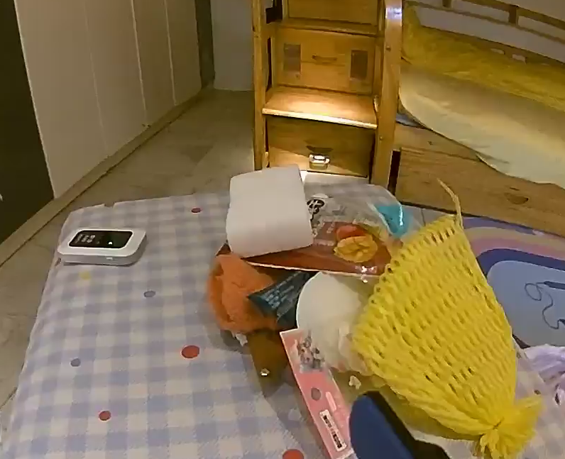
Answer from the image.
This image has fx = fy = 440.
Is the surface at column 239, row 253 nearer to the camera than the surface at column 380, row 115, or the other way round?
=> Between the surface at column 380, row 115 and the surface at column 239, row 253, the one closer to the camera is the surface at column 239, row 253.
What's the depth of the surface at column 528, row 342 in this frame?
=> The camera's distance to the surface at column 528, row 342 comes out to 1.0 meters.
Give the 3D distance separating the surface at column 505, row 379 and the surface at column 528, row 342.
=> Between the surface at column 505, row 379 and the surface at column 528, row 342, the distance is 0.9 meters.
